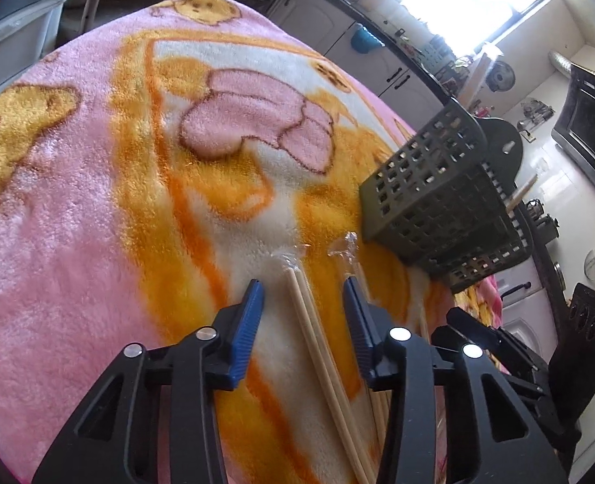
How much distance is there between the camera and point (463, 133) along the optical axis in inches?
5.21

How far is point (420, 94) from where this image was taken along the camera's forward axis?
116.0cm

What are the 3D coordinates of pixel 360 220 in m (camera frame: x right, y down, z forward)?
(0.051, -0.017, 0.198)

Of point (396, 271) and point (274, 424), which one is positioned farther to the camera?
point (396, 271)

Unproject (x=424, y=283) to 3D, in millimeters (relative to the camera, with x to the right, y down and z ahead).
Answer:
(125, 42, 222)

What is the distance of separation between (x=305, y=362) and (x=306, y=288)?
0.131 feet

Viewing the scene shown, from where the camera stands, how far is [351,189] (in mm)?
214

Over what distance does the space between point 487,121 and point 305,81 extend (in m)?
0.227

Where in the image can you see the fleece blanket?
[76,212]

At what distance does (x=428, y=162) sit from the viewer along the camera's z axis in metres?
0.157

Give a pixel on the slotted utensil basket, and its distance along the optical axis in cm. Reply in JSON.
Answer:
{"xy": [433, 196], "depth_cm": 15.0}

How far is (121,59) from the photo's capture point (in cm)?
12.1

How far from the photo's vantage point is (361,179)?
234mm

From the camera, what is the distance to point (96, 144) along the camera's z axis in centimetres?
9.4

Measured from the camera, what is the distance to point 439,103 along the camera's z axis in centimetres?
116.3

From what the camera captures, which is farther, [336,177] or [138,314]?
[336,177]

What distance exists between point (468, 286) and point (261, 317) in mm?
257

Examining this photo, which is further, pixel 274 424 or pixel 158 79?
pixel 158 79

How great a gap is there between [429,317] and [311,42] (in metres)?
1.485
